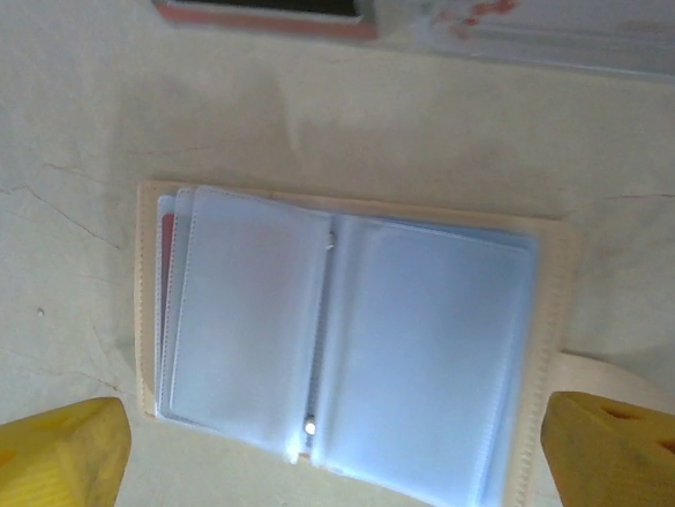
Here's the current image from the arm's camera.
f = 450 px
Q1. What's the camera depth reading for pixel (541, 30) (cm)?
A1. about 12.0 centimetres

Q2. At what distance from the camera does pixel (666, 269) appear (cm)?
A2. about 13.3 centimetres

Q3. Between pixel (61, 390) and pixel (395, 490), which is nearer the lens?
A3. pixel (395, 490)

